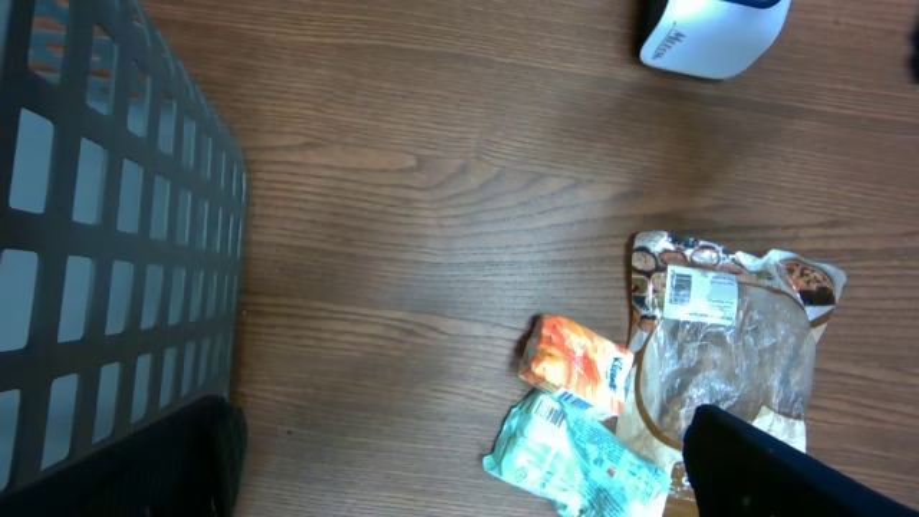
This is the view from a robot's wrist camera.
Question: Is the gripper to the left of the white printed label at (700,300) in the image? (Y/N)
Answer: Y

Question: Where along the depth axis is the white printed label at (700,300), counting from the camera?
Answer: ~341 mm

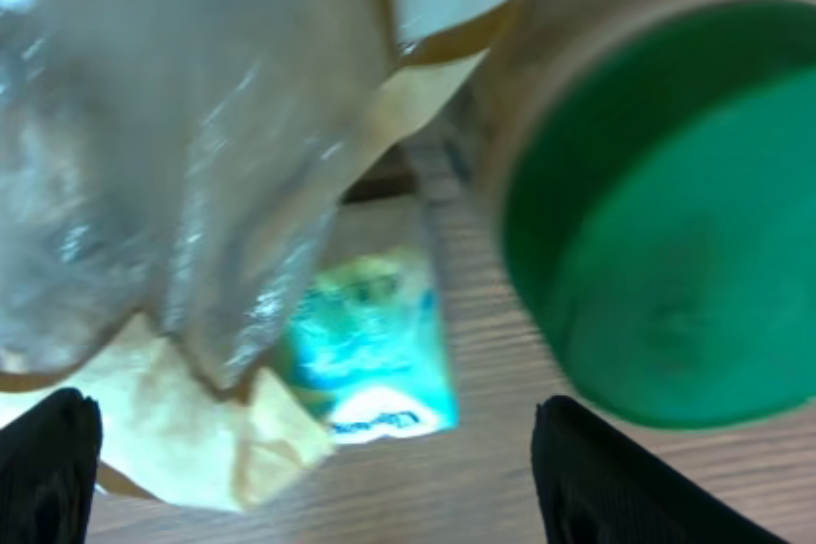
Question: Is the gripper to the left of the green cap in the image? (Y/N)
Answer: Y

Question: Where along the depth axis is the teal packet, counting from the camera?
Answer: ~169 mm

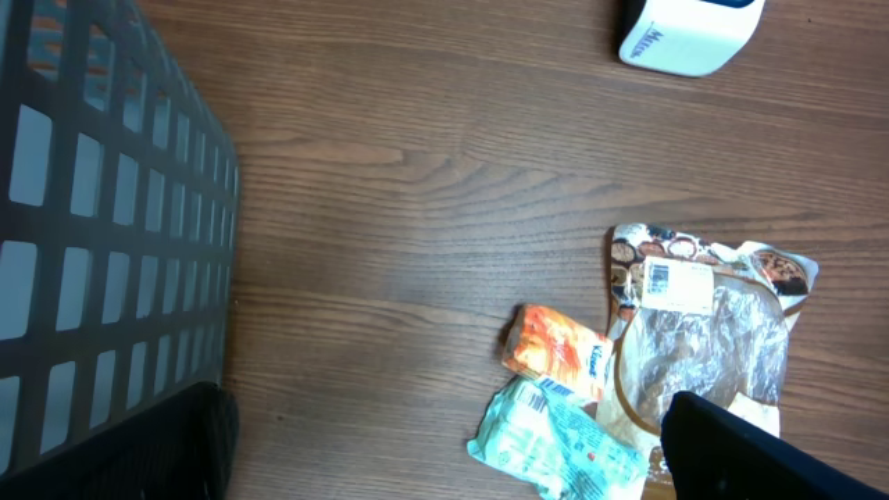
Question: Is the gripper to the left of the white printed label at (677,290) in the image? (Y/N)
Answer: Y

Question: Where along the depth axis is the white printed label at (677,290), counting from the camera?
Answer: ~342 mm

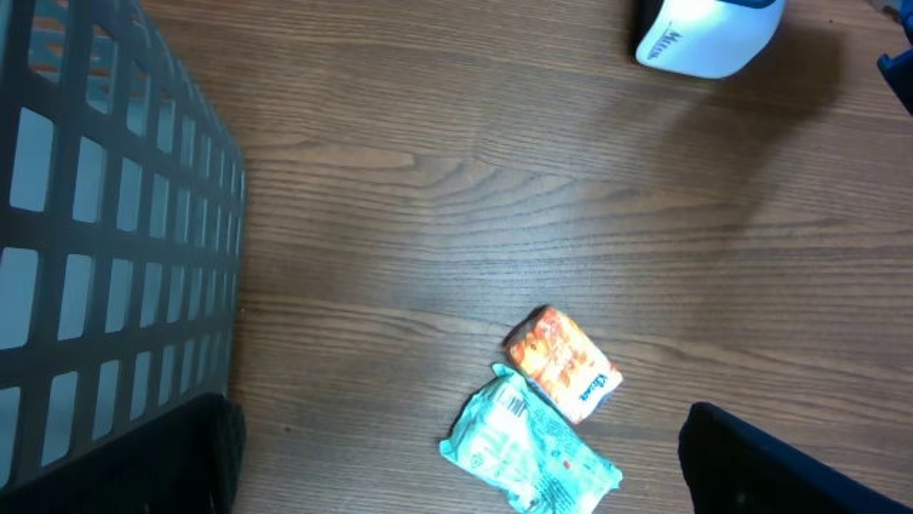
Question: Is the gripper to the left of the small orange packet at (552,351) in the image? (Y/N)
Answer: Y

Question: Where along the depth axis is the small orange packet at (552,351), counting from the camera?
Answer: ~338 mm

